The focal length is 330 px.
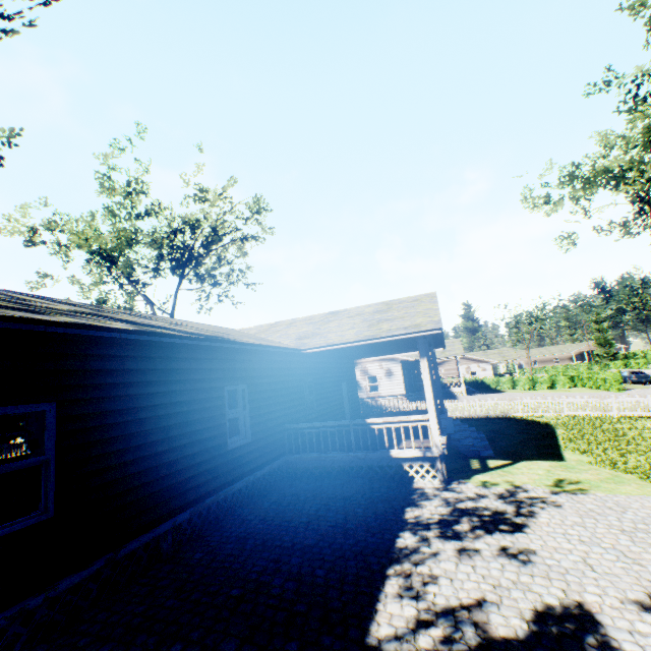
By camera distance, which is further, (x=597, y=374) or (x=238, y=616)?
(x=597, y=374)

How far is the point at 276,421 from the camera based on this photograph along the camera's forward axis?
35.2ft

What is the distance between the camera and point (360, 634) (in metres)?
4.07

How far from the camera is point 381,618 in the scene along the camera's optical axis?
4309 mm

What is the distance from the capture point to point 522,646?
12.5 ft

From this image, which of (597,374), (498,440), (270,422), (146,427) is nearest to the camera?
(146,427)

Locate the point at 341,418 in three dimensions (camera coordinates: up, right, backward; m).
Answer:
(-4.80, 0.81, -16.80)

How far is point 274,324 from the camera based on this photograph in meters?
16.7

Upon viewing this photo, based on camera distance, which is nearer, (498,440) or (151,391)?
(151,391)

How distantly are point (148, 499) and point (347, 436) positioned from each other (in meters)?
8.72

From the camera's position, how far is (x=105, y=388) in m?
5.63

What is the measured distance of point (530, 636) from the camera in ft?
13.0

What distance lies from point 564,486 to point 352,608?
7.23 meters

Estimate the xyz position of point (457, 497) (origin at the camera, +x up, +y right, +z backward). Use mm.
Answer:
(-4324, 3304, -8164)

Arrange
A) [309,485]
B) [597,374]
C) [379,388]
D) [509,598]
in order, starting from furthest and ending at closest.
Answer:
[597,374] → [379,388] → [309,485] → [509,598]

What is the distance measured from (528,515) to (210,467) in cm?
720

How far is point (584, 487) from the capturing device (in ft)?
27.9

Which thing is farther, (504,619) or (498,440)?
(498,440)

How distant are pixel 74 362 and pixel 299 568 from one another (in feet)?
16.5

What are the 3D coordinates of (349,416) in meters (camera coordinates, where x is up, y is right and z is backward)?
(-5.15, 1.35, -18.42)

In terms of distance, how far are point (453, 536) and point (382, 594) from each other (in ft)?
7.42

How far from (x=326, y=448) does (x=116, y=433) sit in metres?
7.59

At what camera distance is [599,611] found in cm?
430
